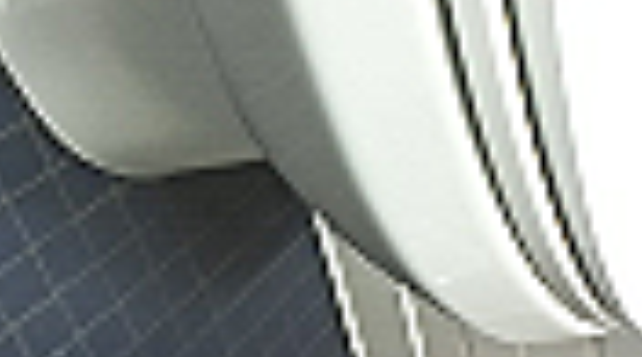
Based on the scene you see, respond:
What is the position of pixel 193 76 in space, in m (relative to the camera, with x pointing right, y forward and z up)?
(-0.089, 0.453, 0.071)

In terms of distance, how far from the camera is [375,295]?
2.958 feet

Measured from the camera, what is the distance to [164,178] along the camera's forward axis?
68.7 centimetres

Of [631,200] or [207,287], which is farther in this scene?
[207,287]

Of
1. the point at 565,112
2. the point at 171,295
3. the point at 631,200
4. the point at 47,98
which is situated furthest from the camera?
the point at 171,295

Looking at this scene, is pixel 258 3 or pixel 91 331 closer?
pixel 258 3

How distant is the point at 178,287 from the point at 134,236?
85mm

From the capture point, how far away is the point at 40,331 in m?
0.570

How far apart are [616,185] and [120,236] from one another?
0.479 m

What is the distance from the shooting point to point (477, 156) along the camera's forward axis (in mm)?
270

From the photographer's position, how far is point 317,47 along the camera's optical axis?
0.827ft

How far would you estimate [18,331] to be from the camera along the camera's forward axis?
0.554m

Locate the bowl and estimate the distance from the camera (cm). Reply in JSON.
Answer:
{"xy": [375, 105], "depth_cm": 26.0}

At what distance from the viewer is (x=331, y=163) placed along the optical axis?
29.2cm

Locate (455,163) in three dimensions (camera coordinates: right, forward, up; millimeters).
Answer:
(53, 270, 5)

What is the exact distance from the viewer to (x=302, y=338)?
0.883 metres

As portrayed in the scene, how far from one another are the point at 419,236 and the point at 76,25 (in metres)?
0.312
